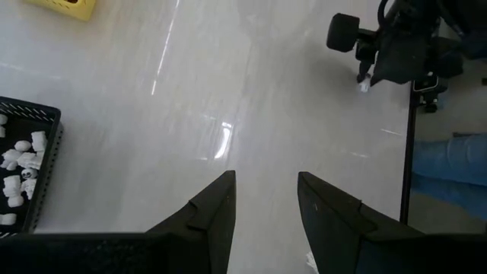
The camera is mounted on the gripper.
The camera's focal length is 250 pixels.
Q1. Which side of the yellow basket at (80, 12) would you tap to send it toward the middle of the picture, right or left?
A1. left

Q2. When adding a border on one side to centre the yellow basket at (80, 12), which side gets the border, left or right?
A2. left

